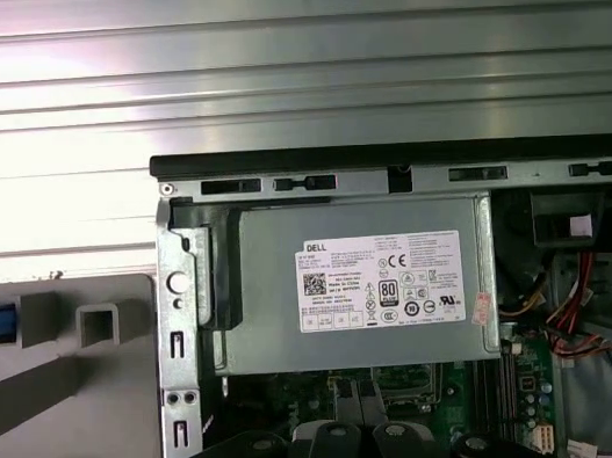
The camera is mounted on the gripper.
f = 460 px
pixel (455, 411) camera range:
344 millimetres.
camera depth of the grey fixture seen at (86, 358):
371 millimetres.
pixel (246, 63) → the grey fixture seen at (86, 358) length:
271 millimetres.
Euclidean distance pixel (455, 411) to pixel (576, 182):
214 millimetres.
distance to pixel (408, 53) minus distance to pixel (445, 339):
166 millimetres.
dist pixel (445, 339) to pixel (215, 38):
306 millimetres.
